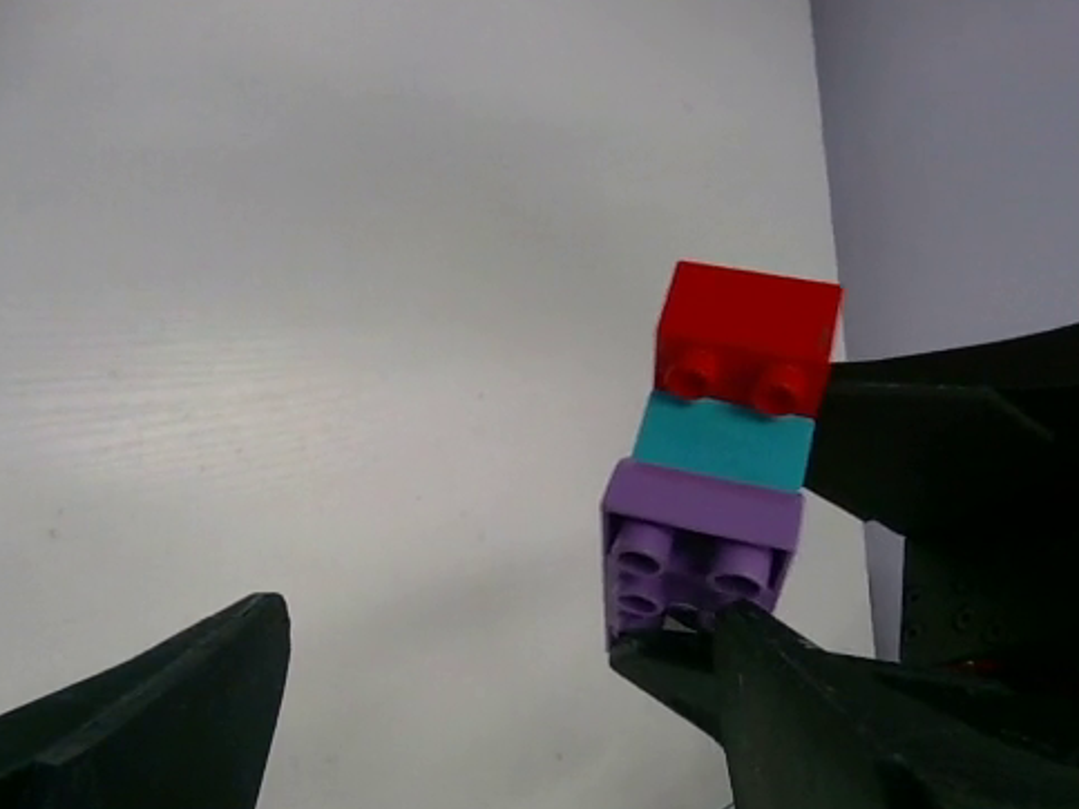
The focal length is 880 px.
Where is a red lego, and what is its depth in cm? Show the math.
Position in the image: (747, 336)
Endpoints: (660, 327), (830, 354)
Size in pixels = sqrt((830 - 660)^2 + (354 - 327)^2) = 172 px
Actual size ≈ 3.0 cm
Depth = focal length * actual size / size in pixels = 880 * 3.0 / 172 = 15.3 cm
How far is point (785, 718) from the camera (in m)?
0.107
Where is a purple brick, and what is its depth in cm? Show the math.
Position in the image: (698, 546)
Endpoints: (604, 550), (794, 550)
Size in pixels = 794 - 604 = 190 px
Actual size ≈ 3.0 cm
Depth = focal length * actual size / size in pixels = 880 * 3.0 / 190 = 13.9 cm
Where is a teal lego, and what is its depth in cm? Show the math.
Position in the image: (707, 436)
Endpoints: (641, 424), (807, 457)
Size in pixels = sqrt((807 - 641)^2 + (457 - 424)^2) = 169 px
Actual size ≈ 3.0 cm
Depth = focal length * actual size / size in pixels = 880 * 3.0 / 169 = 15.6 cm
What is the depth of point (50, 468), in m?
0.298
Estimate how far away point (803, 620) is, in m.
0.648
